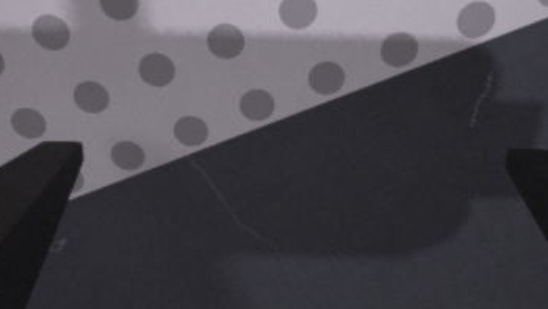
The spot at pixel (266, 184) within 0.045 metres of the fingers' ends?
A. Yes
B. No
A.
